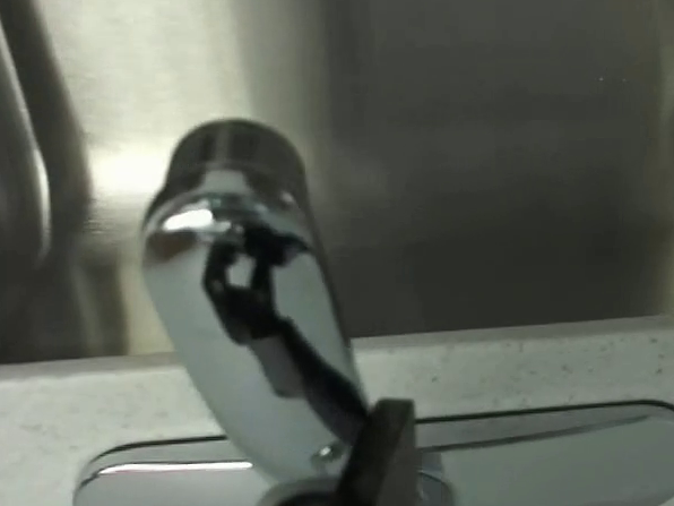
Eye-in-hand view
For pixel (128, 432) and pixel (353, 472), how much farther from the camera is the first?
approx. 20.4cm
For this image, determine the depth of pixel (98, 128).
approx. 43.5cm
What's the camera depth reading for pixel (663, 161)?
approx. 42.3cm
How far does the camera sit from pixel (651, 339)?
approx. 31.0cm
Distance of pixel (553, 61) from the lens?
approx. 41.7cm
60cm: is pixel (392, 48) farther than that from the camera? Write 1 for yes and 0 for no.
0
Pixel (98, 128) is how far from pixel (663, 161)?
approx. 28.7cm
